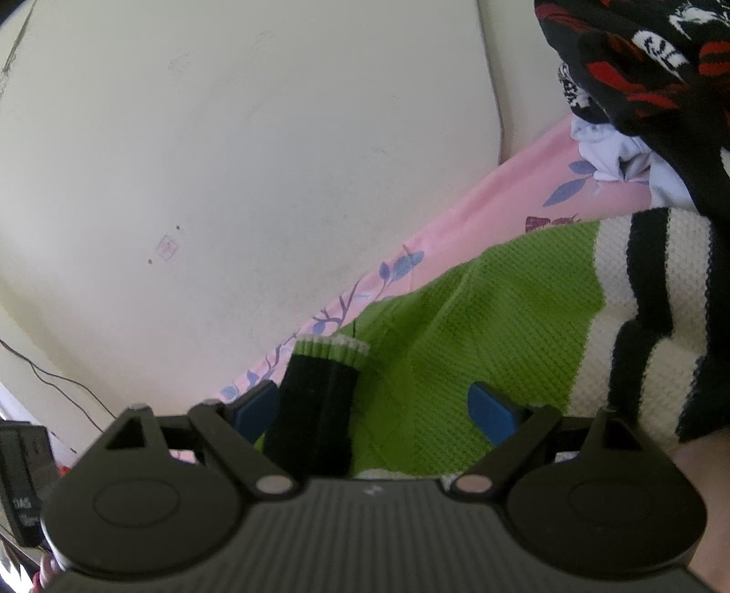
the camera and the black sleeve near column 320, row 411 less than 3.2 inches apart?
no
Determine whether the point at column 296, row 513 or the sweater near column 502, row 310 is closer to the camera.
The point at column 296, row 513, I think.
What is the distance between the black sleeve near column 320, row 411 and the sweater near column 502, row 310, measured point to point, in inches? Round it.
approx 4 inches
